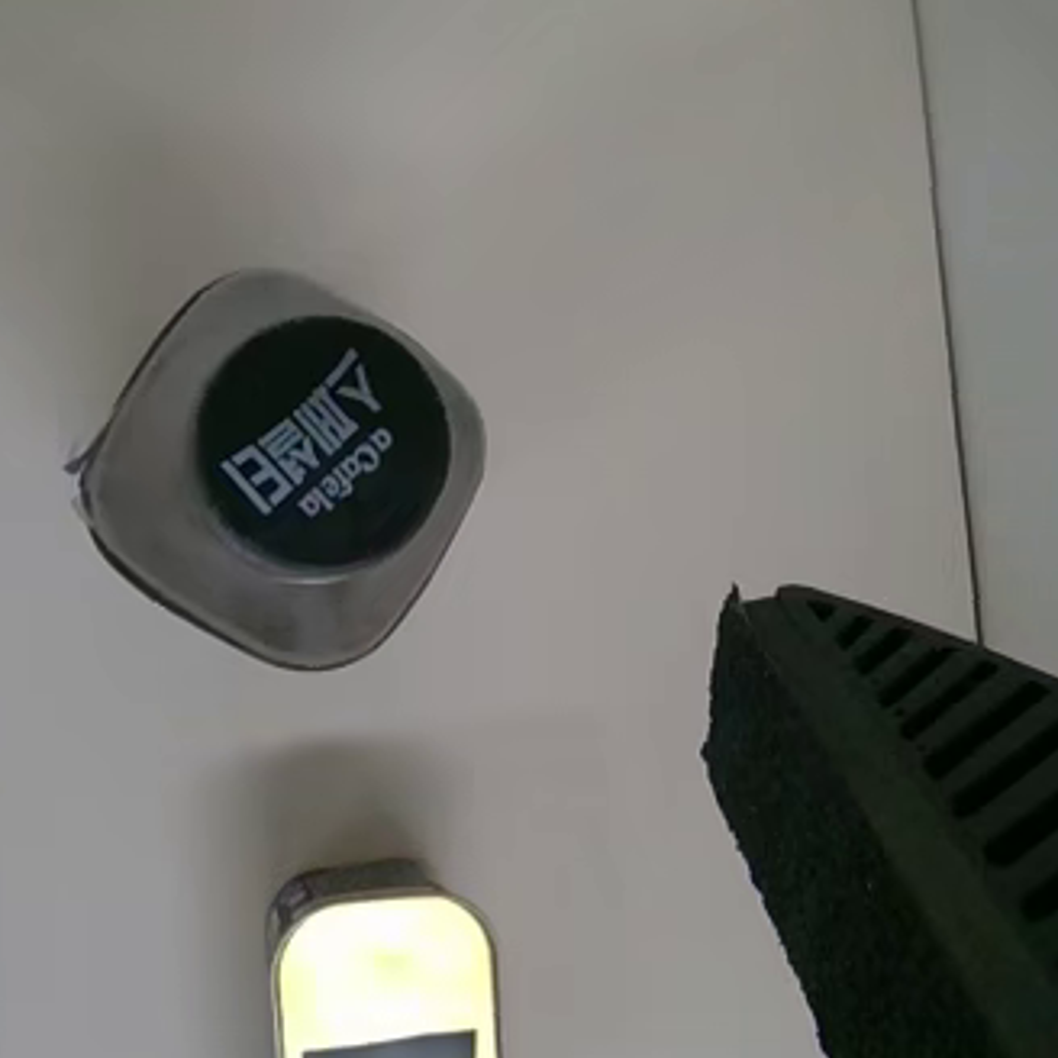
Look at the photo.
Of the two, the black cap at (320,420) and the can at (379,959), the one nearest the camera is the black cap.
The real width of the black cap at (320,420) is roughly 37 mm.
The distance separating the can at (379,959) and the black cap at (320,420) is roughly 169 mm.
